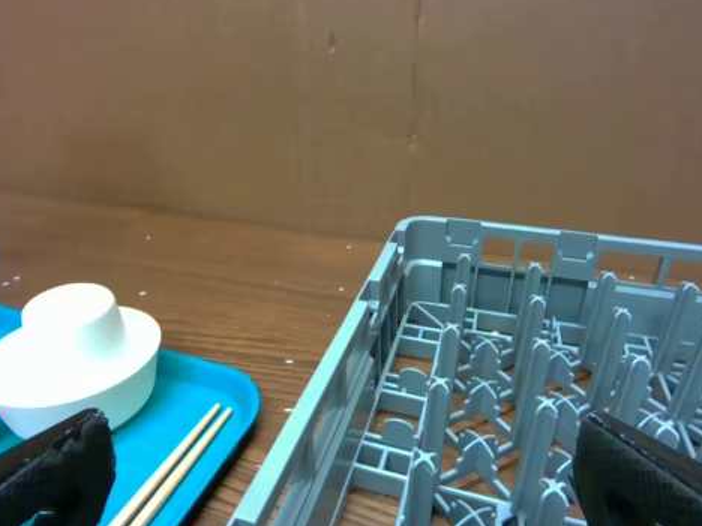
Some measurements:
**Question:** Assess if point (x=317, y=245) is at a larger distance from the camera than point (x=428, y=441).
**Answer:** Yep

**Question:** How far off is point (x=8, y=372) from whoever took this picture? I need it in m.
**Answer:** 0.316 m

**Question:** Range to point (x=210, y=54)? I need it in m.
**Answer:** 0.611 m

